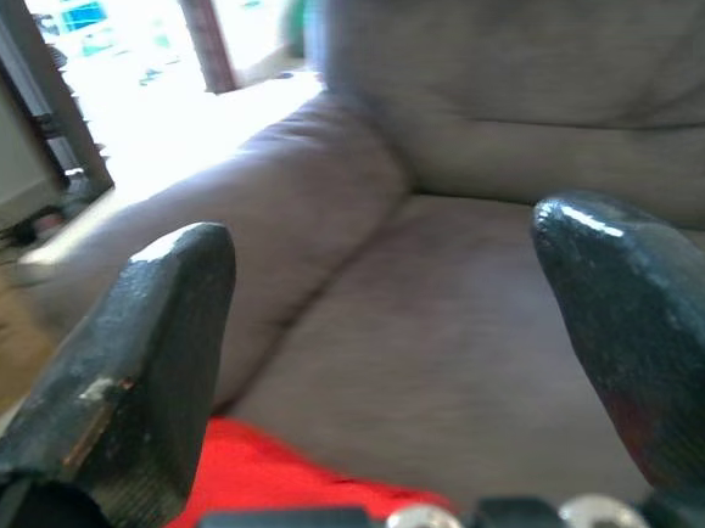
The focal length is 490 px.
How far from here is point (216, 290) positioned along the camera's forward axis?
86 millimetres

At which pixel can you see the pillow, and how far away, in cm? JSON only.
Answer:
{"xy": [269, 488], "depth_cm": 45.3}

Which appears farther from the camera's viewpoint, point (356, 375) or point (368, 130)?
point (368, 130)

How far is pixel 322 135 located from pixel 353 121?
7.7 centimetres

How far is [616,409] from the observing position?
0.078 m

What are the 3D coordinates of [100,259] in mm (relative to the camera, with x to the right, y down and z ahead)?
(-285, -5, 541)

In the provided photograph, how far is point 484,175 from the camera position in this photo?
2.573 feet

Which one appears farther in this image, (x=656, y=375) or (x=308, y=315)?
(x=308, y=315)

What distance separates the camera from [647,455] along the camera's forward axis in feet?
0.235

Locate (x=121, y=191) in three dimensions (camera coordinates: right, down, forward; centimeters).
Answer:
(-55.9, -17.5, 115.6)

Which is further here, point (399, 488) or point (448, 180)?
point (448, 180)

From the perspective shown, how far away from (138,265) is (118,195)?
1.209m

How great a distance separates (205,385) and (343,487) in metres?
0.408

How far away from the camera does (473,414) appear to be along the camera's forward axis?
0.480m

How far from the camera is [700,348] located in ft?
0.193

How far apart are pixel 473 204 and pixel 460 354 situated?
1.107 feet

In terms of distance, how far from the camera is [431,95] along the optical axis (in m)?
0.784

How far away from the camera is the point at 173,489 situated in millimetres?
69
